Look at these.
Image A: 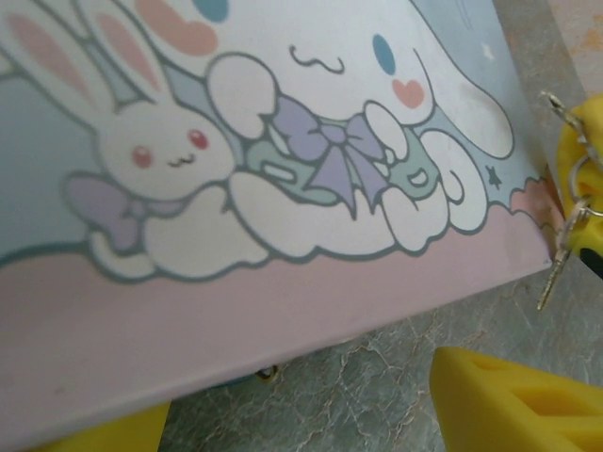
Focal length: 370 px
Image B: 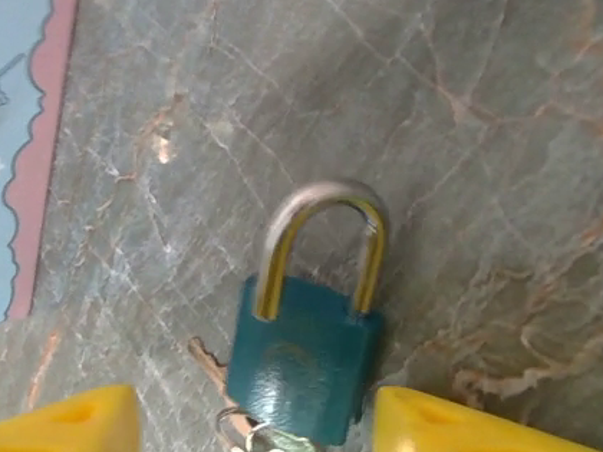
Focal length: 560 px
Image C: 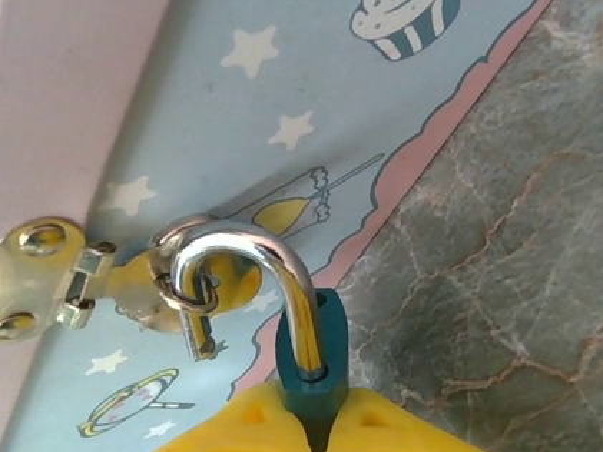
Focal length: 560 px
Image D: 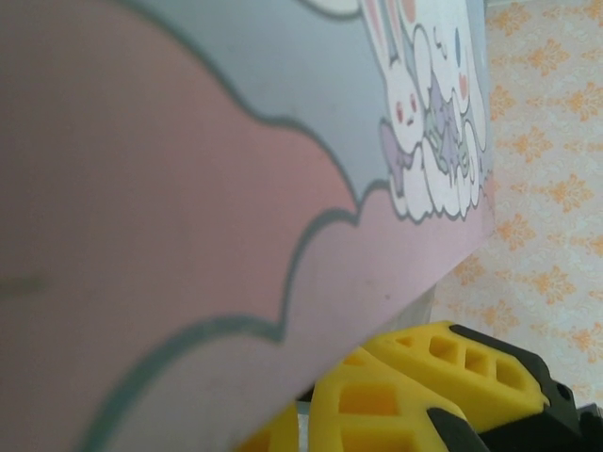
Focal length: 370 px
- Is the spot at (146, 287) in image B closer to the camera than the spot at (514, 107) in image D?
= yes
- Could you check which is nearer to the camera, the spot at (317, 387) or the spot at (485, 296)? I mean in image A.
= spot at (317, 387)
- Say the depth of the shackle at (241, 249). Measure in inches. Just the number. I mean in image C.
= 3.1
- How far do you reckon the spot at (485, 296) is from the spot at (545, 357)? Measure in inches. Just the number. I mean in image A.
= 2.6
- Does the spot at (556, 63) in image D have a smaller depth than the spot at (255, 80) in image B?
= no
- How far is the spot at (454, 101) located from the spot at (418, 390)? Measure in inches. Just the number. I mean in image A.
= 4.8
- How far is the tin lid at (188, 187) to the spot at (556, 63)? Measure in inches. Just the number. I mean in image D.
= 28.8
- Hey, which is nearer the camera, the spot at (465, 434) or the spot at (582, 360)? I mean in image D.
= spot at (465, 434)
